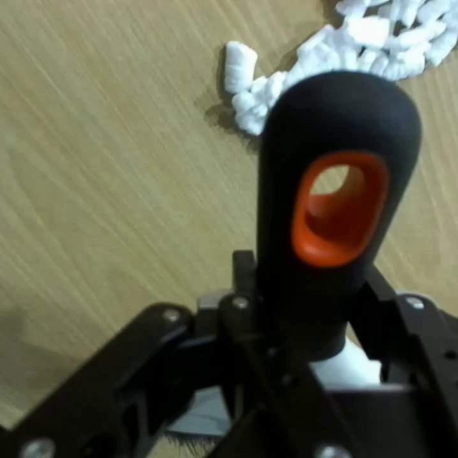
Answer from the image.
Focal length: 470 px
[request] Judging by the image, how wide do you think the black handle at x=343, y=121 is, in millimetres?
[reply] 36 millimetres
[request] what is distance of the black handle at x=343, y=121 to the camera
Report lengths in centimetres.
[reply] 10 centimetres
